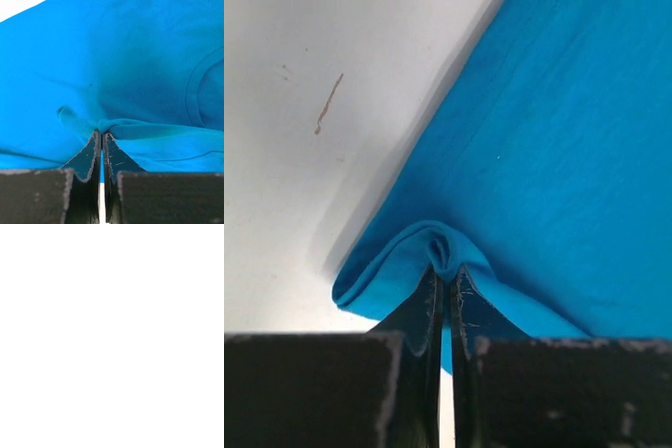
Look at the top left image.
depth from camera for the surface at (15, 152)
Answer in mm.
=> About 439 mm
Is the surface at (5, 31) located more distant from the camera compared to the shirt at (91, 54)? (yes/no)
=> Yes
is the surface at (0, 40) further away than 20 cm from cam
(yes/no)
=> Yes
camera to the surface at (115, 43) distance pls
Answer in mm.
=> About 322 mm
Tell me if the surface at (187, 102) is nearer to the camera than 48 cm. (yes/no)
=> Yes
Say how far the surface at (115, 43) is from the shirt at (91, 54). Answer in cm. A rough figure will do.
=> About 5 cm
